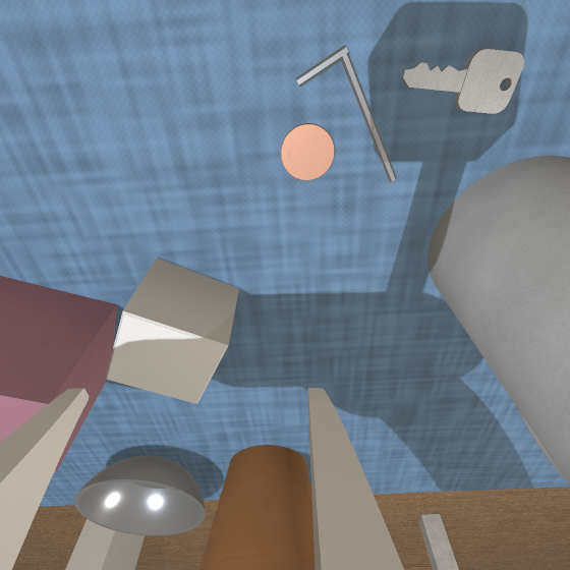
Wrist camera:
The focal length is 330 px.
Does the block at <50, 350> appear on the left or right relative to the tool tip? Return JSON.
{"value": "left"}

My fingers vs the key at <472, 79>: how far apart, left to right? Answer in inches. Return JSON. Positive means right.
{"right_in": 4}

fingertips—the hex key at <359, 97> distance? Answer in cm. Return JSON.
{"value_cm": 12}

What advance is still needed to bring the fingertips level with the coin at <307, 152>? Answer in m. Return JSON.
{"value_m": 0.06}

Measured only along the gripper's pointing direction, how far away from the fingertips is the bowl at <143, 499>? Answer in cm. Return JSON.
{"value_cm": 6}

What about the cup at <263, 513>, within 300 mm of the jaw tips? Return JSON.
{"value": true}

